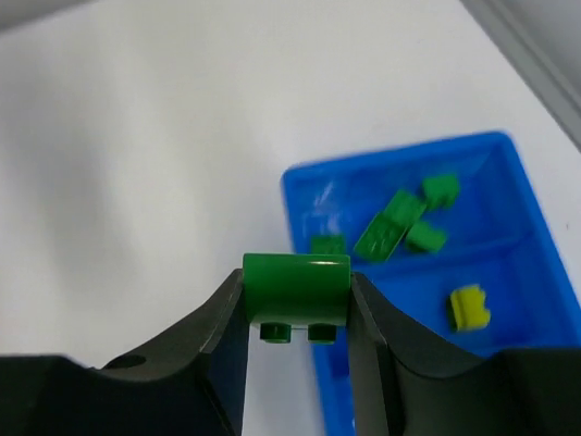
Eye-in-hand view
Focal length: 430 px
Prompt: Pick the nearer of the point at <145, 204> and the point at <48, 32>.
Response: The point at <145, 204> is closest.

Prompt: Check: the point at <202, 139> nearer than 0.24 m to camera? Reply YES or NO.
Response: NO

Prompt: Give me the range from the camera to the point at <427, 209>. In m, please.
Response: 0.407 m or so.

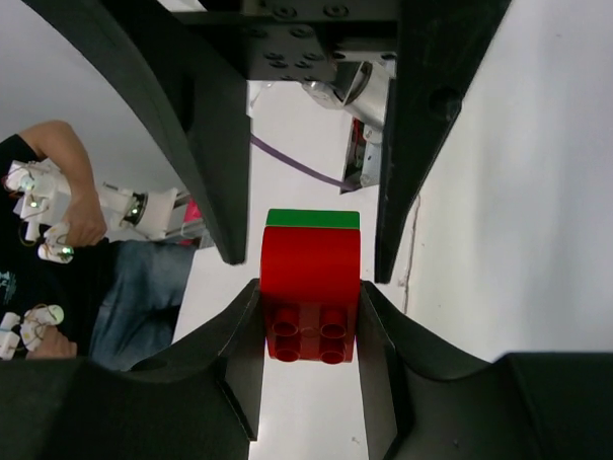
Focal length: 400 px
Prompt: Pick the nearer of the point at <384, 0> and the point at <208, 172>.
Response: The point at <384, 0> is closest.

Prompt: Check: the point at <140, 3> nearer than 0.07 m to camera? Reply YES or NO.
Response: NO

Prompt: Give me the range from the camera to the point at <231, 238>. In m, please.
Response: 0.161 m or so.

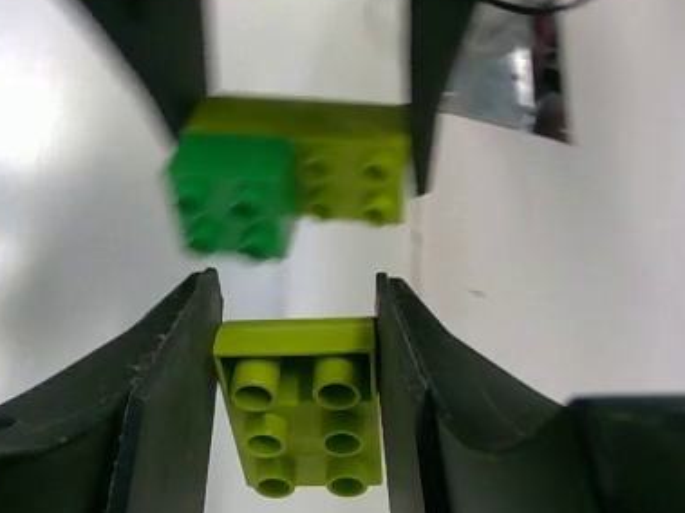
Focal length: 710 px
Prompt: Pick the nearer of the point at <422, 188> and the point at <375, 349>.
Response: The point at <375, 349> is closest.

Prompt: Check: the point at <185, 100> nearer than 0.4 m to camera? Reply YES or NO.
Response: YES

Prompt: Give me the range from the camera to the point at <2, 474>. In m, please.
Response: 0.051 m or so.

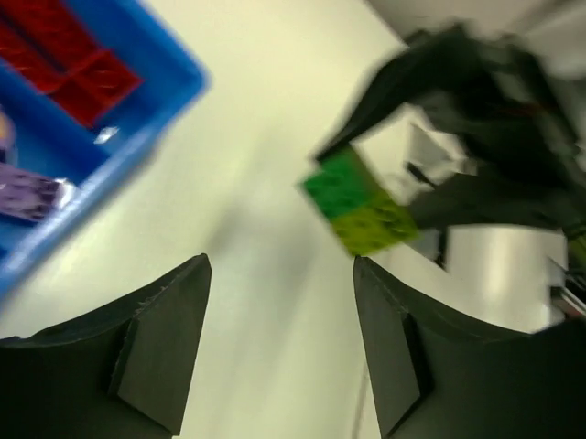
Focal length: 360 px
Prompt: Pick the nearer of the point at <383, 390> and the point at <488, 126>.
Response: The point at <383, 390> is closest.

Prompt: Check: the point at <451, 165> nearer than 0.3 m to camera? Reply YES or NO.
Response: NO

Prompt: Give me the range from the camera to the point at <301, 425>. In m, please.
Response: 0.356 m or so.

